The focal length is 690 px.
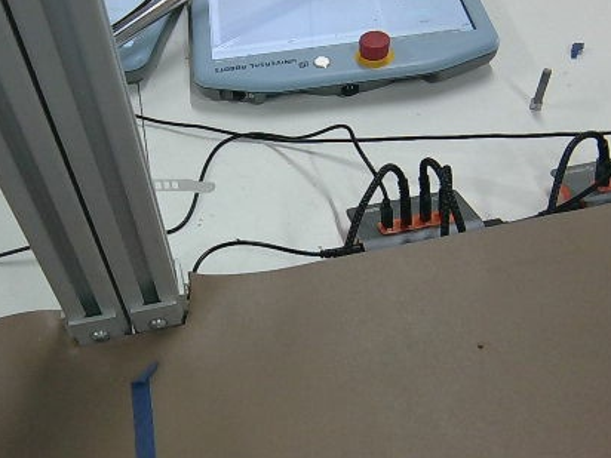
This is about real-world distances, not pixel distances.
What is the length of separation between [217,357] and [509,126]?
400mm

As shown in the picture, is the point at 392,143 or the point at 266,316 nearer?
the point at 266,316

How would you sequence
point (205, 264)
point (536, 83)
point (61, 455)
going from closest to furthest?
1. point (61, 455)
2. point (205, 264)
3. point (536, 83)

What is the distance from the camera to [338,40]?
2.278ft

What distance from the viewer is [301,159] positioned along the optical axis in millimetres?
632

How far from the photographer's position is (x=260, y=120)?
669mm

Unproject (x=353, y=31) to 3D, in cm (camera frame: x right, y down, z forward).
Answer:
(4.8, -19.8, 70.3)

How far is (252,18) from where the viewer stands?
727 millimetres

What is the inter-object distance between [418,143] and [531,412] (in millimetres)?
335

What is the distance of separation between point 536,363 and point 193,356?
0.606ft

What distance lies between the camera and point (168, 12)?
70.3 cm

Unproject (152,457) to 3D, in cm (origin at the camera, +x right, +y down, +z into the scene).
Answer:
(-7.8, 11.6, 33.9)

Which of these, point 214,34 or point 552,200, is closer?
point 552,200

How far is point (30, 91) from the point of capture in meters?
0.256

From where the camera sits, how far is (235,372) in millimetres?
370

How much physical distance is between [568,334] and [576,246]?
0.064 m

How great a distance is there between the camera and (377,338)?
1.260ft

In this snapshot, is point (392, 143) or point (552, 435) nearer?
point (552, 435)

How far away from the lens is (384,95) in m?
0.688

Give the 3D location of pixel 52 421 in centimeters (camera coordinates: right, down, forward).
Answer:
(-13.4, 10.2, 35.1)

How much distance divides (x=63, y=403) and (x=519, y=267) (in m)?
0.272

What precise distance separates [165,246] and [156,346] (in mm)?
70

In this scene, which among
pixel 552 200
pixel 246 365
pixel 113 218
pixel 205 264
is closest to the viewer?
pixel 113 218
